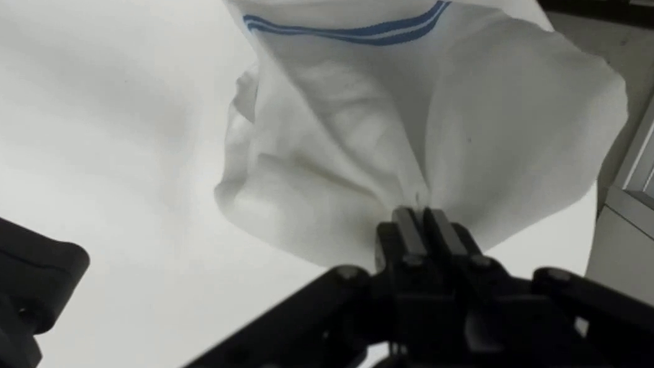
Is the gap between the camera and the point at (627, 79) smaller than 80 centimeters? No
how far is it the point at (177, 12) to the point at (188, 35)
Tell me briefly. The Euclidean distance from the point at (177, 12) to the point at (188, 35) measures 19 millimeters.
